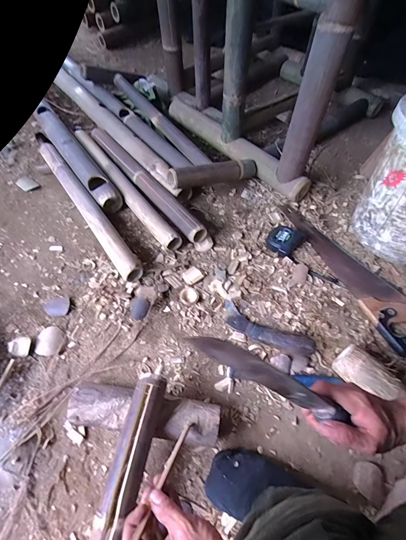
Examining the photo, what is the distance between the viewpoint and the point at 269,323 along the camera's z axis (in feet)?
2.181

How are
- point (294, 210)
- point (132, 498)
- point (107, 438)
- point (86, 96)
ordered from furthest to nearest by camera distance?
point (86, 96), point (294, 210), point (107, 438), point (132, 498)

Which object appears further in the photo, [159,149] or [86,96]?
[86,96]

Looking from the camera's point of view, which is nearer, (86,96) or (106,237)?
(106,237)

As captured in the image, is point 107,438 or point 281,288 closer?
point 107,438

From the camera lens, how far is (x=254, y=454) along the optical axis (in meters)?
0.508

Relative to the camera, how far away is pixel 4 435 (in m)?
0.517

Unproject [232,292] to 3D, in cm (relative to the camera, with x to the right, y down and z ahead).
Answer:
(7.4, 5.5, 70.6)

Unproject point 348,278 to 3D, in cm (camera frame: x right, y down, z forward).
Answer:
(37.2, 2.2, 73.0)

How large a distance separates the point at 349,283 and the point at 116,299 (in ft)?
1.911

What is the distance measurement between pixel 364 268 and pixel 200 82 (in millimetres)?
830

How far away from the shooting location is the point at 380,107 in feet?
3.839

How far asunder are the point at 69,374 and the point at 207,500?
13.96 inches

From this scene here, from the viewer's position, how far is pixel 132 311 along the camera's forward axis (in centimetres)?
66.7

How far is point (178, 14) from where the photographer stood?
36.41 inches

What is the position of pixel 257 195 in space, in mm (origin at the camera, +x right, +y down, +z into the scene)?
(174, -239, 909)

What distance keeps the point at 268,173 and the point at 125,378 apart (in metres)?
0.713

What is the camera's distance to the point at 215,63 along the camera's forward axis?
1.293 m

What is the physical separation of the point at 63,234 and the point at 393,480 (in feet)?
3.009

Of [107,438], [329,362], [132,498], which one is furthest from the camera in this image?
[329,362]

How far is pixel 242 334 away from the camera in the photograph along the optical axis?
25.09 inches

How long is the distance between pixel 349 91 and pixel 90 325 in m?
1.270

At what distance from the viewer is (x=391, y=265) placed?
29.41 inches
